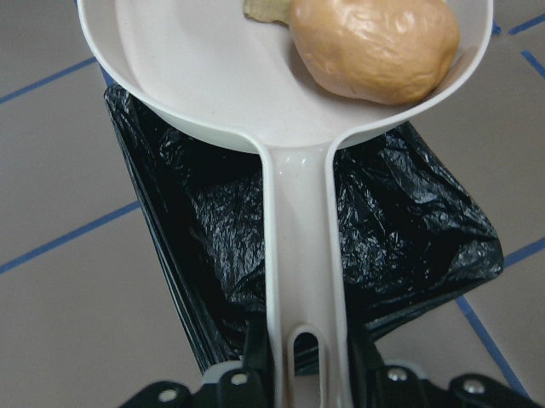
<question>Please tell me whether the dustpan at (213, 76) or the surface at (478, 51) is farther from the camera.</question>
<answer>The farther one is the dustpan at (213, 76).</answer>
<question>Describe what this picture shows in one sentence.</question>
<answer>A gripper holds a white scoop with a round, tan object in it above an open black plastic bag, with blue lines marked on the pale surface below.</answer>
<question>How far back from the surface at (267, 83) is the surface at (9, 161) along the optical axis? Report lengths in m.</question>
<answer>Roughly 0.254 meters farther from the camera.</answer>
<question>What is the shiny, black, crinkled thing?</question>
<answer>A black plastic bag</answer>
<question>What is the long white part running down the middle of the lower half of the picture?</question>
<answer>It is the handle of a white scoop that looks like a dustpan.</answer>
